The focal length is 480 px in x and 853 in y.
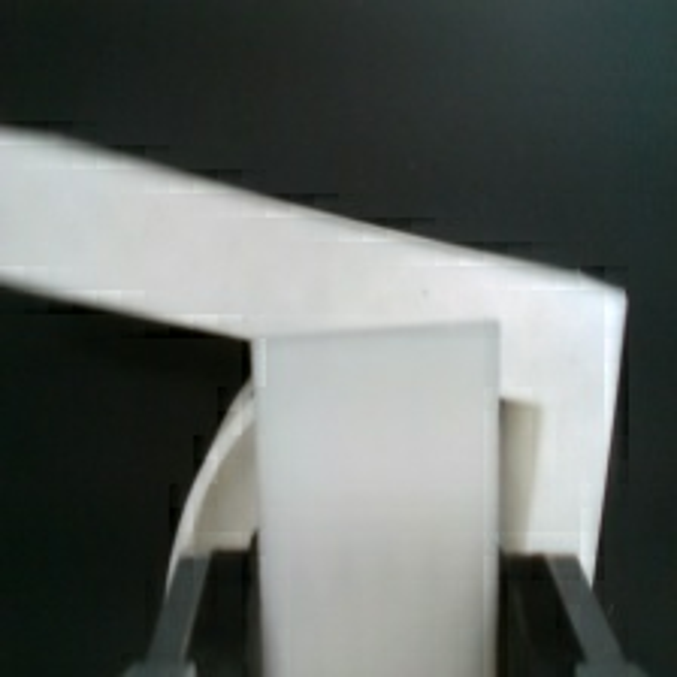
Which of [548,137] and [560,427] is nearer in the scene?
[560,427]

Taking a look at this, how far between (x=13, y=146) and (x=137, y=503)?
0.074 meters

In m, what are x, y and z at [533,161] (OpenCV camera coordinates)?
(0.061, -0.031, 0.154)

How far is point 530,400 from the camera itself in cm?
13.4

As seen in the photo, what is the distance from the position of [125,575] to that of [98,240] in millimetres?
75

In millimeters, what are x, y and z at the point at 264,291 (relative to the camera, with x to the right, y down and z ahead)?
(-21, -6, 127)

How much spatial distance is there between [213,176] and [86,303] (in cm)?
4.8

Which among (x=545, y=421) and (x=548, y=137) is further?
(x=548, y=137)

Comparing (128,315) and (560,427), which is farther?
(128,315)

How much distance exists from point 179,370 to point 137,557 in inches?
1.62

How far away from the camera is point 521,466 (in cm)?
14.3

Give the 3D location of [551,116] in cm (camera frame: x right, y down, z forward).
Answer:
(6.6, -3.9, 15.2)

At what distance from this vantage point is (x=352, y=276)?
0.127 m

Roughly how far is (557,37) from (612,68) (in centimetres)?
1.8

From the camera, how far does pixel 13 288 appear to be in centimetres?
15.7

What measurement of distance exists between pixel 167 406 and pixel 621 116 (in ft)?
0.514

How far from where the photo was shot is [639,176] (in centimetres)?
15.4

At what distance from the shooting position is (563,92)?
0.151 metres

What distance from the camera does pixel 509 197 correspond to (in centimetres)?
15.5

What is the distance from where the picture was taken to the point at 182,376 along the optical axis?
0.160 meters

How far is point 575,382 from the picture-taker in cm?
13.1
